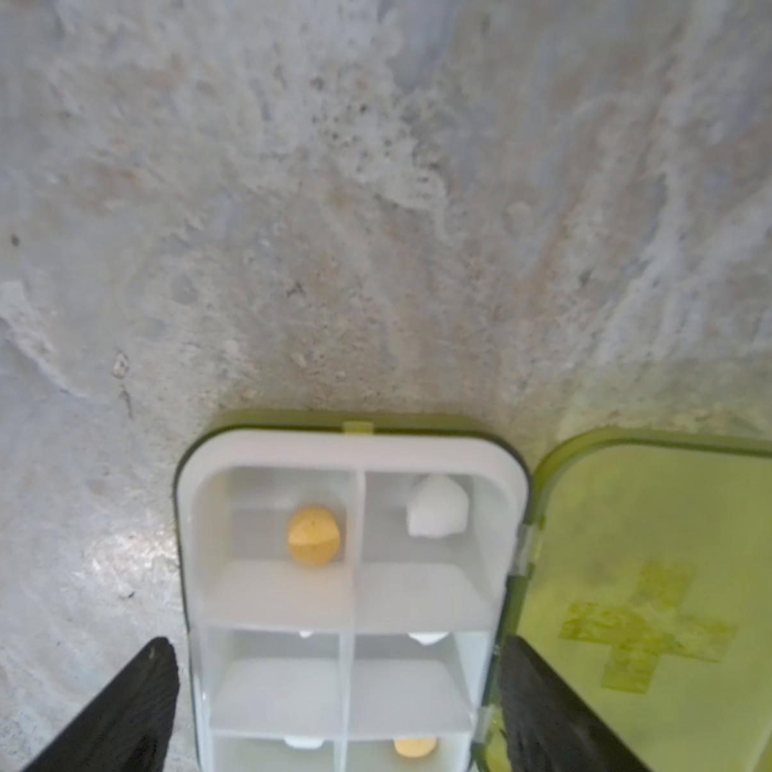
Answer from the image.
* **the lid @ column 732, row 567 range from camera:** 107 mm
* **end effector aim correction toward the lid @ column 732, row 567:** right 99 mm; up 8 mm
